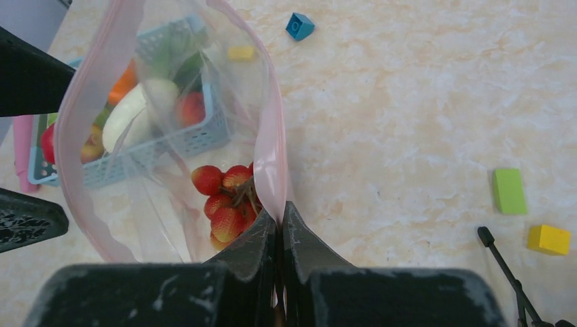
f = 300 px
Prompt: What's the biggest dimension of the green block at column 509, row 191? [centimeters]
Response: 5.5cm.

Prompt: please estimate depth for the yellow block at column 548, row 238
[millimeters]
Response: 308mm.

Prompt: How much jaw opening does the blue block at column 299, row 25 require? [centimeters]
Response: 4.2cm.

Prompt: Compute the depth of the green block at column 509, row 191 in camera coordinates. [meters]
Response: 0.339m.

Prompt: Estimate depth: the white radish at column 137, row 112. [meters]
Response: 0.390m.

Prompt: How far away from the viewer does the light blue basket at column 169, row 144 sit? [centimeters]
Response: 42.0cm.

